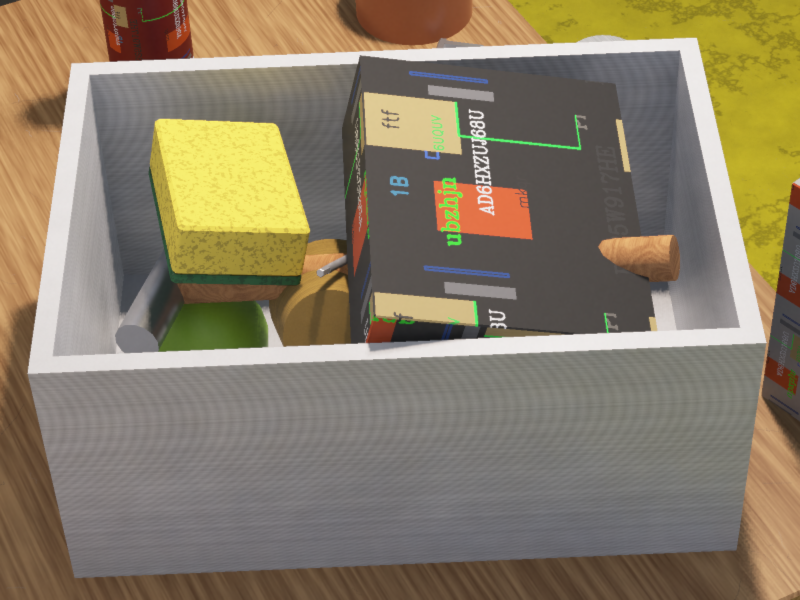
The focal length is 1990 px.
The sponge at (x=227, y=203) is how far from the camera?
about 43.9 inches
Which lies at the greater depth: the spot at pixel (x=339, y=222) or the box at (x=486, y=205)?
the spot at pixel (x=339, y=222)
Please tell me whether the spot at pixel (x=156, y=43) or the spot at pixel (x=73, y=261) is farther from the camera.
the spot at pixel (x=156, y=43)
